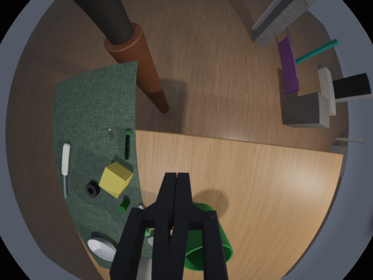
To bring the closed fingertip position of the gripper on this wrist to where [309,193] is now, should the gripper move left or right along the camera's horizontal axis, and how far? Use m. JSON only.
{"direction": "right", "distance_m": 0.420}

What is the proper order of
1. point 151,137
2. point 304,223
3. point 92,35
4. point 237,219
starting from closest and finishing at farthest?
point 151,137, point 237,219, point 304,223, point 92,35

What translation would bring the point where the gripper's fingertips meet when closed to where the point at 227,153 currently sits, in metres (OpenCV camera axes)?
(0.087, -0.004, 0.139)

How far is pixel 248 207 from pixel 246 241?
0.451 ft

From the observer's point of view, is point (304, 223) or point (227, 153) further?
point (304, 223)

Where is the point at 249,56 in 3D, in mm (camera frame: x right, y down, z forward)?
(736, -970, 1169)

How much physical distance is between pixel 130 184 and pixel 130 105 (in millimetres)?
153

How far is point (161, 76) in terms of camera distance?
112.7cm

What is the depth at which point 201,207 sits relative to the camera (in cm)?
22.5

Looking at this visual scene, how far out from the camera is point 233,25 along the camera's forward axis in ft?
3.70

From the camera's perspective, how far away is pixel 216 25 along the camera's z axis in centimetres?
111.7

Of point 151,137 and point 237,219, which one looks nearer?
point 151,137

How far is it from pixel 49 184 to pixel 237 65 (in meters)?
3.00

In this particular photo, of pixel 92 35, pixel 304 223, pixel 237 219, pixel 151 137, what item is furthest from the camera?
pixel 92 35

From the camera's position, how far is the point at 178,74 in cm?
113.7

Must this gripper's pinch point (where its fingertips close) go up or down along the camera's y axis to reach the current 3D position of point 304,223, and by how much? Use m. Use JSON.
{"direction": "down", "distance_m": 0.307}

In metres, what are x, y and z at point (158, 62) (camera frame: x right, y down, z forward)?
(-0.275, -0.773, 1.113)

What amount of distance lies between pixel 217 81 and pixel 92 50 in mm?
1573

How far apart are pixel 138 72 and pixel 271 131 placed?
4.719ft

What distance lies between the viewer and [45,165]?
3.504ft

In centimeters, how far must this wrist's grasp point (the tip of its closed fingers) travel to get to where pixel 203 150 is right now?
14.1

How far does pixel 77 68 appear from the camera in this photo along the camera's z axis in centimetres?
103.3

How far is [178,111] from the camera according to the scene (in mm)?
1162

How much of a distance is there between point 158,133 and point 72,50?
2.13 metres

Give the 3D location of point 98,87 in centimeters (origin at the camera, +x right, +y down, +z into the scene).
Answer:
(-18.2, -10.8, 21.3)

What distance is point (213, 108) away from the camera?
118.1 centimetres
